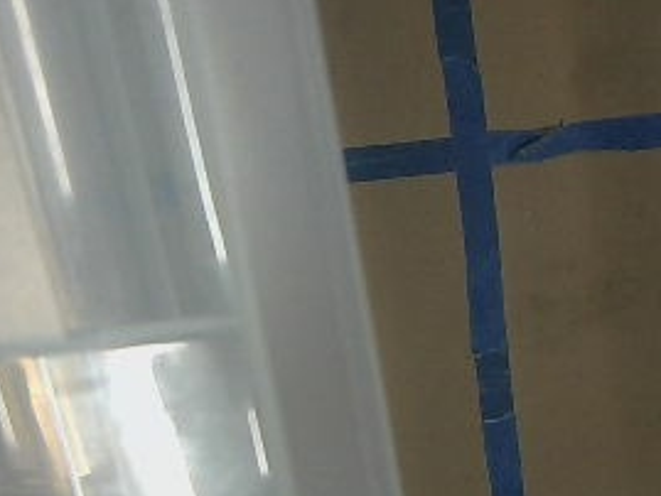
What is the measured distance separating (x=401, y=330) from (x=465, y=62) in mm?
81

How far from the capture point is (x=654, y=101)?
0.303m

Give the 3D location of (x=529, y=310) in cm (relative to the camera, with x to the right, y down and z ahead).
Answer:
(5.8, 1.8, 32.9)

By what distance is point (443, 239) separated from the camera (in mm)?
323

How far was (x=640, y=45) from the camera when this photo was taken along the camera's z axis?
0.298 m

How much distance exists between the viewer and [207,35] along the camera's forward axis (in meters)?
0.307

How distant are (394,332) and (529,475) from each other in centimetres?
6.4

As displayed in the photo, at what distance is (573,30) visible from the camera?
0.978ft

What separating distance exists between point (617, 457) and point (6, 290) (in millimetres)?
184

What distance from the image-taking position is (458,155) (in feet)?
1.031

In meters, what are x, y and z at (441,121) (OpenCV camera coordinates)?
(0.030, -0.035, 0.311)

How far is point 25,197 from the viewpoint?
323 mm

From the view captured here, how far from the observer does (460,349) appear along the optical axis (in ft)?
1.101

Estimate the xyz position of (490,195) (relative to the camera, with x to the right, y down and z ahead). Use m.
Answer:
(0.044, -0.015, 0.317)

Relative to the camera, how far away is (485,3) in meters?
0.298
